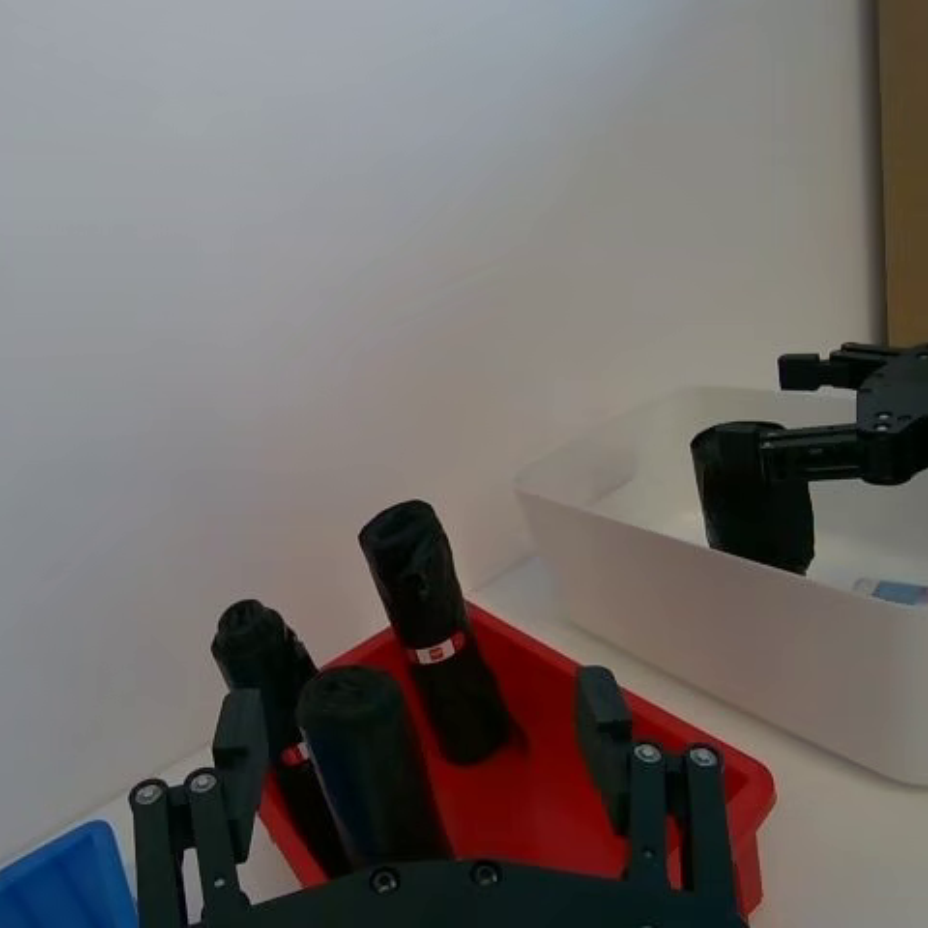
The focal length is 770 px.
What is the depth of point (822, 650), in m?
0.35
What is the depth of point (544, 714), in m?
0.43
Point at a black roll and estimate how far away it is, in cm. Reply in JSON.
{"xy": [405, 542], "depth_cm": 39.2}
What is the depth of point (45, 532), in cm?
46.2
